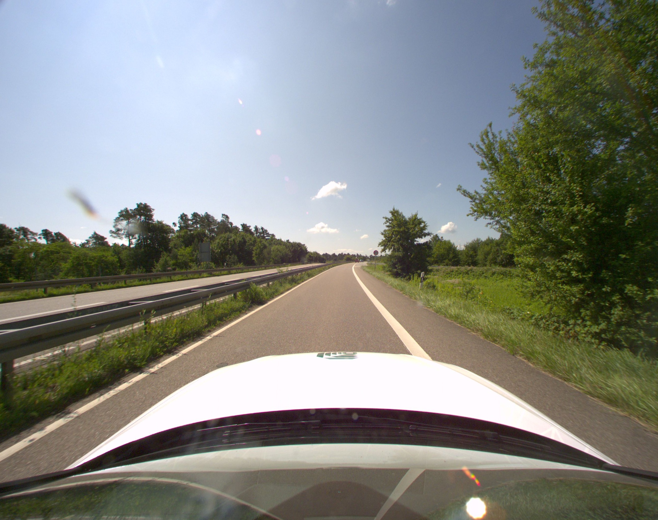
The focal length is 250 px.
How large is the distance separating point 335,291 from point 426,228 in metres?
11.9

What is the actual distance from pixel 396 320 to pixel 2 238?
12806 cm

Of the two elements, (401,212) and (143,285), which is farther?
(401,212)

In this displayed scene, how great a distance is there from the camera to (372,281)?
17103mm

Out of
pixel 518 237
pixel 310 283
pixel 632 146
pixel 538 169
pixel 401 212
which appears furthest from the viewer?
pixel 401 212

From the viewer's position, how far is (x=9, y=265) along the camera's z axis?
66416 millimetres

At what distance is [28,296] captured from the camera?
403 inches

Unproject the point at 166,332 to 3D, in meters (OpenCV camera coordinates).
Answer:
(-3.21, 1.40, 4.71)

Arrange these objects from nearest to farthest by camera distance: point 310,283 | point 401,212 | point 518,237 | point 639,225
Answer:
point 639,225 → point 518,237 → point 310,283 → point 401,212

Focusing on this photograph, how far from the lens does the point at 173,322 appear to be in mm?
4493

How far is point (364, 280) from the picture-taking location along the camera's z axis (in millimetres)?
17761

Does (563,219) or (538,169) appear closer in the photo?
(563,219)

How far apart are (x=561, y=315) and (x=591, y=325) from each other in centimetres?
133

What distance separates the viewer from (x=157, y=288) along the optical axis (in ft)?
45.7

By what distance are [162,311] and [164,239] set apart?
80392 mm

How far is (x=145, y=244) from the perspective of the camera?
66.6 metres

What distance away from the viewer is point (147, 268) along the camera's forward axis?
6281cm

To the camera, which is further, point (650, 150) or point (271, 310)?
point (271, 310)

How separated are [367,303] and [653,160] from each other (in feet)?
22.1

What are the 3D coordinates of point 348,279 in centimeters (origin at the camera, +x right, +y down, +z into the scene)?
(113, 158, 1831)

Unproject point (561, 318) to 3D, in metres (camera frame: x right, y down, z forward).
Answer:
(4.95, 1.29, 5.35)

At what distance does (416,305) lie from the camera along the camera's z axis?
7.98 metres

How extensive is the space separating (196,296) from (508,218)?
7959 millimetres
